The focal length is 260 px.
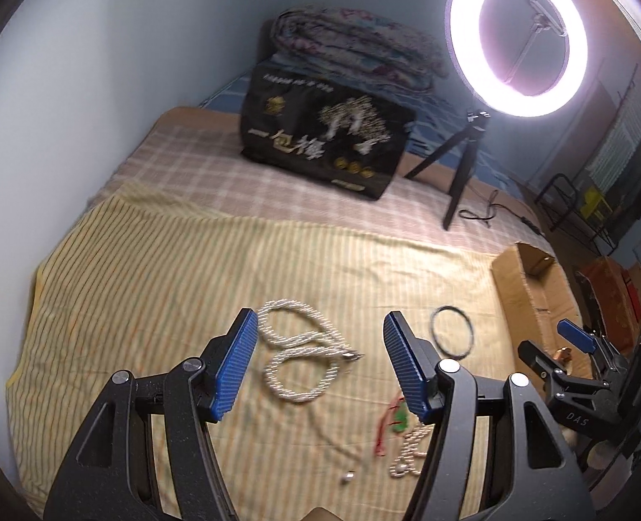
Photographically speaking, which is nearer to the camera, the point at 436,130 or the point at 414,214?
the point at 414,214

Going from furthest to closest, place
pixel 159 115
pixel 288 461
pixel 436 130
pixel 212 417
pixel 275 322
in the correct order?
1. pixel 436 130
2. pixel 159 115
3. pixel 275 322
4. pixel 288 461
5. pixel 212 417

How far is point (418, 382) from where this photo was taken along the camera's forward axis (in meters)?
0.072

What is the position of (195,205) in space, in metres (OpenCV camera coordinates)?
(-0.153, -0.066, 0.285)

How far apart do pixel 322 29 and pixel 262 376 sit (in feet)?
3.558

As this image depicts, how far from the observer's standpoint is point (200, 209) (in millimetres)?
282

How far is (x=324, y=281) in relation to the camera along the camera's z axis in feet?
0.900

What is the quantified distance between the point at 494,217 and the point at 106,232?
2.234 feet

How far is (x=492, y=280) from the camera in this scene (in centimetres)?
34.2

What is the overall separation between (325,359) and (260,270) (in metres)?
0.111

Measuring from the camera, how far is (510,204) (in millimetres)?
534

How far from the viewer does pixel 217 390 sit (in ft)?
0.222

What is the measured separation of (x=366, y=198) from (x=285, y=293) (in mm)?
204

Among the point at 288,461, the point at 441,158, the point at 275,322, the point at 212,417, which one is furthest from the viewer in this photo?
the point at 441,158

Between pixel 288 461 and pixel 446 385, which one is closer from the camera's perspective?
pixel 446 385

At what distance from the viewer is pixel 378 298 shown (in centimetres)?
28.0

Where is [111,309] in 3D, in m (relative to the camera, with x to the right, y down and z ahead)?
(-0.204, 0.051, 0.188)

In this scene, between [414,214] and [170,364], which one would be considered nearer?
[170,364]

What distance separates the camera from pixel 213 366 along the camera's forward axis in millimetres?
74

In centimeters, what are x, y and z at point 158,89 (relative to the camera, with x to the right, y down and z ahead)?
(-29.5, -30.6, 32.0)

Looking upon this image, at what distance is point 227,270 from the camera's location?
0.826 ft

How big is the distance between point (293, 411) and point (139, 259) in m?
0.216

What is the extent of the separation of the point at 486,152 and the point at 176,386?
112.7cm
